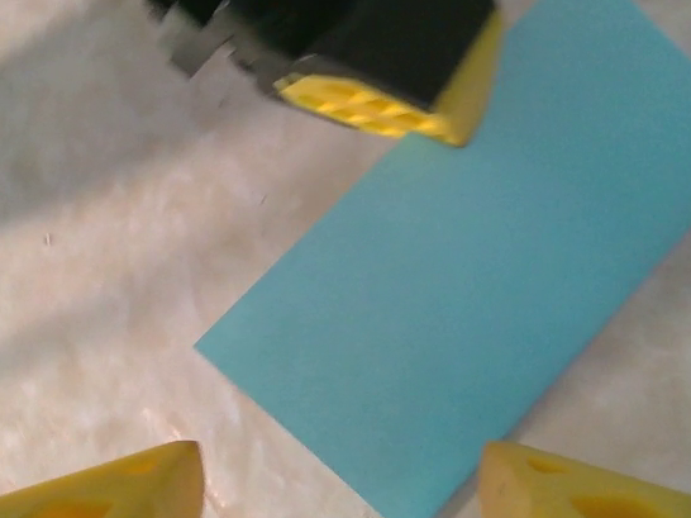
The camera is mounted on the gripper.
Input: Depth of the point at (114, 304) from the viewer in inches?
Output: 8.5
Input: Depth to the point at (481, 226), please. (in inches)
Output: 6.2
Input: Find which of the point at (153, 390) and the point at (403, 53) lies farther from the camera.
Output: point at (153, 390)
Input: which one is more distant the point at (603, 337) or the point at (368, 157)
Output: point at (368, 157)
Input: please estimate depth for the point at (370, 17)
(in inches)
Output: 4.6
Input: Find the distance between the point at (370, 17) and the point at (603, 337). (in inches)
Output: 5.2
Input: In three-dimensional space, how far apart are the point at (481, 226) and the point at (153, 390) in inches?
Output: 5.6
